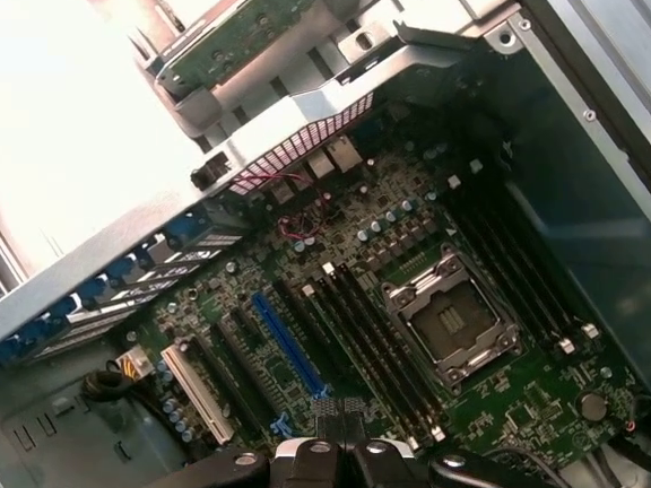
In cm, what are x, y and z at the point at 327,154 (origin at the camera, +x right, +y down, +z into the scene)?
(0.1, -6.6, 32.8)

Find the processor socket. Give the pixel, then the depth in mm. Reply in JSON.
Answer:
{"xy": [451, 321], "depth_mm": 346}

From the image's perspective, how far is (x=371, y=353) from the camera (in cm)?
34.7

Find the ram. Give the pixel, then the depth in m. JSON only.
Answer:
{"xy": [260, 24], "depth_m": 0.318}

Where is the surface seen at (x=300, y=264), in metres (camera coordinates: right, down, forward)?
(-0.020, 0.017, 0.355)

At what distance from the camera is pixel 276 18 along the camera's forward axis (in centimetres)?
32.7

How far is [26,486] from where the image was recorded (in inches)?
8.88

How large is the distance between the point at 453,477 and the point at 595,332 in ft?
0.942

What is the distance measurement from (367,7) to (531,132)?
192 mm

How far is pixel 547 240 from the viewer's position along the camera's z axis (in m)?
0.340

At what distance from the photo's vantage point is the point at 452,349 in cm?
34.5

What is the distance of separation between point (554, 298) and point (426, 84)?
0.197m

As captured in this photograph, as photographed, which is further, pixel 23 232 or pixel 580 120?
pixel 23 232

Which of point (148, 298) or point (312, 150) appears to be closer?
point (312, 150)

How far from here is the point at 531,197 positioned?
1.073 feet

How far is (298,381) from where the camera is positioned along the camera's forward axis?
0.354 meters

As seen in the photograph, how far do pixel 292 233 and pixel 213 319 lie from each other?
94 mm

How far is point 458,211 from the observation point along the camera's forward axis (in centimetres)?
34.6

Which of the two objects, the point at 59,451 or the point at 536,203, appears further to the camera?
the point at 536,203
